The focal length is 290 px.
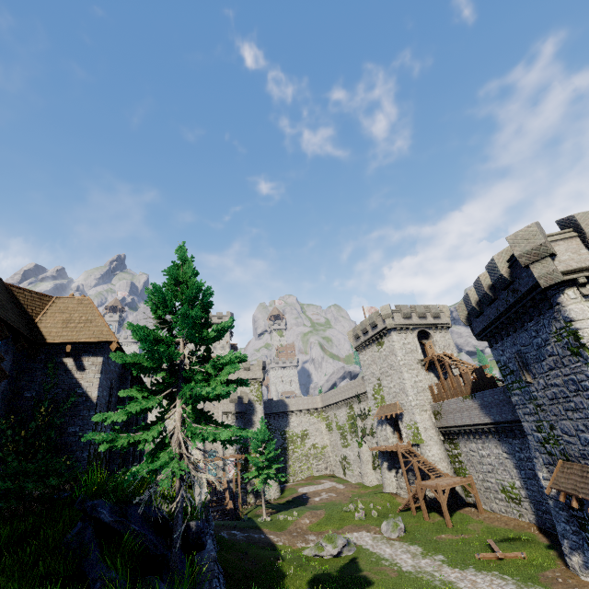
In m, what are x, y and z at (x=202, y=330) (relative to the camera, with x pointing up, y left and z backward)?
(-1.24, 3.13, -10.08)

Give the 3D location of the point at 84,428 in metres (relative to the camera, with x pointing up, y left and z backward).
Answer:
(-5.47, 8.59, -12.03)

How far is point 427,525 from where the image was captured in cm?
2688

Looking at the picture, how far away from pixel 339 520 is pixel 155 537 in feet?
104

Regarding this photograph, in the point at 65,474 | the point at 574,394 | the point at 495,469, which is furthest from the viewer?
the point at 495,469

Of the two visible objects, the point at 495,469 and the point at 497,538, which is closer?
the point at 497,538

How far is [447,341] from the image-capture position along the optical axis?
41500mm

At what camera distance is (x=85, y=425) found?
39.7ft

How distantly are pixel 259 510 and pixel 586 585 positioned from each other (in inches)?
1310

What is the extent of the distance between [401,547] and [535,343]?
19346mm

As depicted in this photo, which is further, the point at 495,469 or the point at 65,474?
the point at 495,469

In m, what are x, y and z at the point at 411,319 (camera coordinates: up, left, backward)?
(-3.50, -16.25, -40.78)

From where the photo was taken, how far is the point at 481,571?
1833 cm

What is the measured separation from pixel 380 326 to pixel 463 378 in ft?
40.7

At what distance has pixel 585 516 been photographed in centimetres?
1584

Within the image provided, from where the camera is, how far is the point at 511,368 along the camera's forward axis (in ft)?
66.0

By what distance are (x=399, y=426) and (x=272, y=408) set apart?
32882mm

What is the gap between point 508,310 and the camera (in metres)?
18.2

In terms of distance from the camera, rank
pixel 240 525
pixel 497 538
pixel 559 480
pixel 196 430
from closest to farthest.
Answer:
pixel 196 430 → pixel 559 480 → pixel 497 538 → pixel 240 525

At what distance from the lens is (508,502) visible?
1003 inches

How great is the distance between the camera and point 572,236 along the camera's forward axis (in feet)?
47.9

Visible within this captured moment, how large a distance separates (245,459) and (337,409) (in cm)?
2020

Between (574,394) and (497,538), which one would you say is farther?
(497,538)
